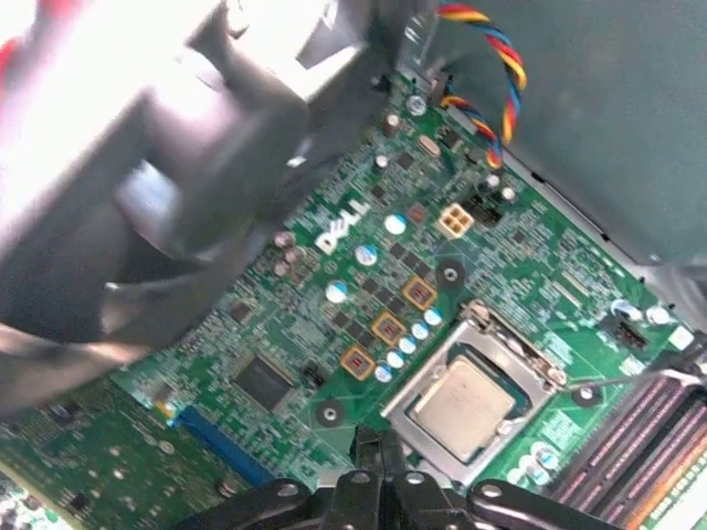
Input: Find the depth of the motherboard @ (333, 320).
A: 17.8 centimetres
B: 12.0 centimetres
Output: A
Input: Need depth of pixel (130, 236) from the camera.
A: 7.5 centimetres
B: 3.7 centimetres
Output: A
Input: Determine whether the cpu @ (470, 403) is positioned at a distance of less than 36 centimetres from the camera.
A: Yes
B: No
Output: A
